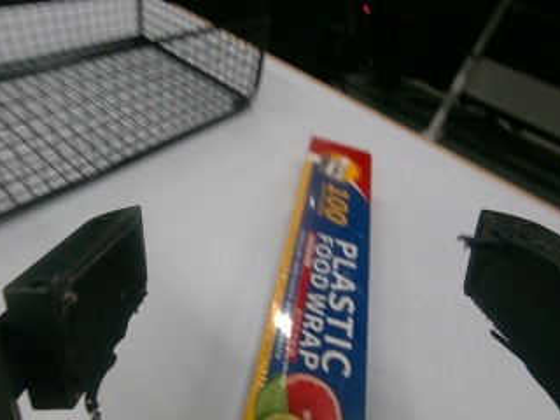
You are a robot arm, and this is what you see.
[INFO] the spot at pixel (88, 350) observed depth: 6.5 centimeters
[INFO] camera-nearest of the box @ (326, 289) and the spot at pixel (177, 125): the box @ (326, 289)
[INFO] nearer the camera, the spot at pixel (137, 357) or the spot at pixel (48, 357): the spot at pixel (48, 357)
